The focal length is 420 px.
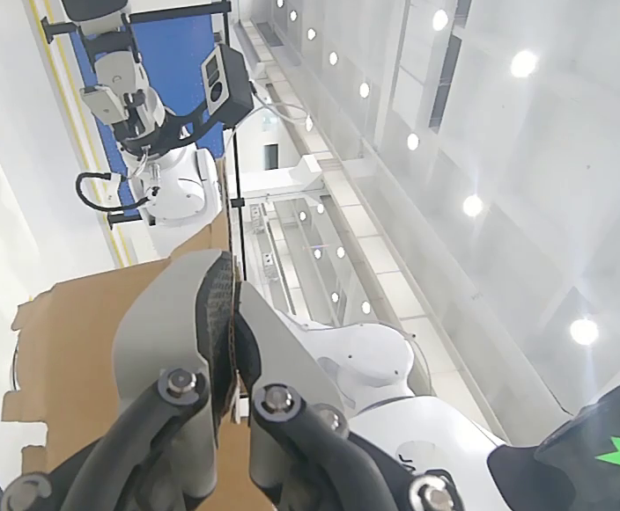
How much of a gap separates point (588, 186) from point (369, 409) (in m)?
4.259

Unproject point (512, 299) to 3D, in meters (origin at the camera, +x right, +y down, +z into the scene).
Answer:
(2.129, 0.477, 4.837)

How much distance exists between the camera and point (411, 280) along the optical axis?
6.057 meters

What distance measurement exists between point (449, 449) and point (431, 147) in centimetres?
553.5

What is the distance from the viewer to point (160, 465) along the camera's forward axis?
7.6 centimetres

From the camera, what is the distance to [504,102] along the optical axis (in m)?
4.671

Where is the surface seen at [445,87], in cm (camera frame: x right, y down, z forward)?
(156.9, -197.2, 540.0)

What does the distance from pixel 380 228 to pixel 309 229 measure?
115.4 centimetres

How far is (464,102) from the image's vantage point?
5.092m

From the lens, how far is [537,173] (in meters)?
4.472

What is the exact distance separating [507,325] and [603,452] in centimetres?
479.6

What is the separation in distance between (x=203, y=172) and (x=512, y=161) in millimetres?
4713

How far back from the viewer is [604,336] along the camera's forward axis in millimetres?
4079

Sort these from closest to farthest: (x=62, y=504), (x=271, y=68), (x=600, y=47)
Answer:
(x=62, y=504), (x=600, y=47), (x=271, y=68)

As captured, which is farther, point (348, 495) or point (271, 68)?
point (271, 68)

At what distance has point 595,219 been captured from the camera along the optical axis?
4.056m

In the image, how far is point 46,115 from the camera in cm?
240.4

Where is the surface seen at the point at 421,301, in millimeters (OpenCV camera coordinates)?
(1462, 617, 5896)

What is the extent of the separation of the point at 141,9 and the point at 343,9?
467.0cm

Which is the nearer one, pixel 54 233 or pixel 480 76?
pixel 54 233

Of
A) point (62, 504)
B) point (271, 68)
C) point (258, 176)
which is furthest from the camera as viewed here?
point (271, 68)

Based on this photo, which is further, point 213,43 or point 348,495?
point 213,43

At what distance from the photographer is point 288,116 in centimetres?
736.0
